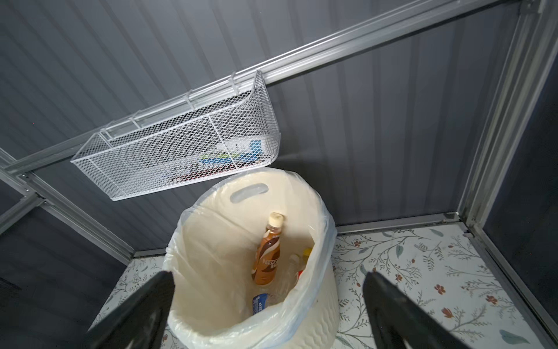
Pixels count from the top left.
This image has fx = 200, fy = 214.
the amber bottle observed depth - 44.8 cm
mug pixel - not visible
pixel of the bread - no bread in view
